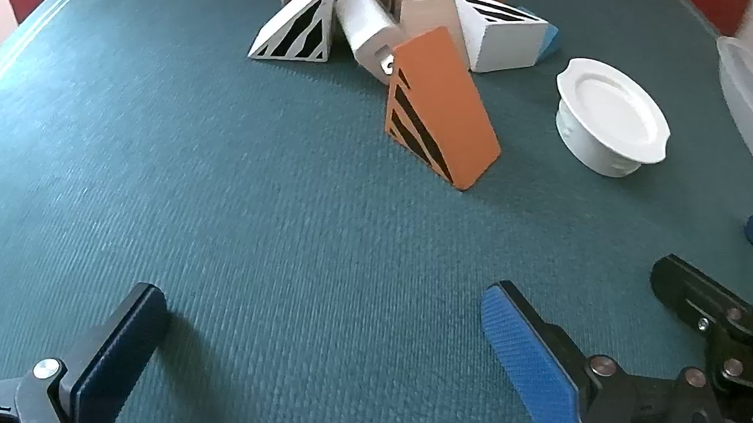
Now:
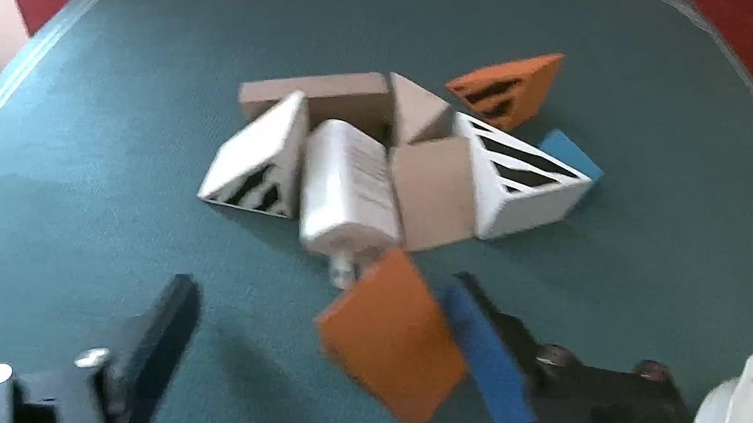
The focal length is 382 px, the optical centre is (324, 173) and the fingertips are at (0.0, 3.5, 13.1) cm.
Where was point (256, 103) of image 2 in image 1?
out of view
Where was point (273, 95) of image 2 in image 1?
out of view
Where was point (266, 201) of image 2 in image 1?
[308, 44]
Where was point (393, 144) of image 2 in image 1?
[400, 7]
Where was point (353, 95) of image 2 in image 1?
out of view
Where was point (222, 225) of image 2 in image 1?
[270, 74]
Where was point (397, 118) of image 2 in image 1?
out of view
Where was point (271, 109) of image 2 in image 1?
out of view
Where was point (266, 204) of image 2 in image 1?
[308, 47]
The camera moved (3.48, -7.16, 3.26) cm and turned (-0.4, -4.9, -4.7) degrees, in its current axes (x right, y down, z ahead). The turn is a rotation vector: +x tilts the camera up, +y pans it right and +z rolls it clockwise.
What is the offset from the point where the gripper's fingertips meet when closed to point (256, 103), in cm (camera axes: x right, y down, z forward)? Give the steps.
Same point in image 1: out of view, so can't triangulate
Estimated depth ≈ 15.1 cm
Right of the camera = (x - centre x) × depth / focal length = (256 - 324) × 15.1 / 382 = -2.7 cm
Down from the camera = (y - centre y) × depth / focal length = (103 - 173) × 15.1 / 382 = -2.8 cm
Offset = (right, down, depth) - fingertips = (-2.7, -2.8, 15.1) - (0.0, 3.5, 13.1) = (-2.7, -6.3, 2.0) cm
Would the fingertips close on that exact spot? no
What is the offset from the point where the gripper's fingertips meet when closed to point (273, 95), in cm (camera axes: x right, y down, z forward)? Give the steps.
Same point in image 1: out of view, so can't triangulate
Estimated depth ≈ 15.1 cm
Right of the camera = (x - centre x) × depth / focal length = (273 - 324) × 15.1 / 382 = -2.0 cm
Down from the camera = (y - centre y) × depth / focal length = (95 - 173) × 15.1 / 382 = -3.1 cm
Offset = (right, down, depth) - fingertips = (-2.0, -3.1, 15.1) - (0.0, 3.5, 13.1) = (-2.0, -6.6, 2.0) cm
Would the fingertips close on that exact spot? no
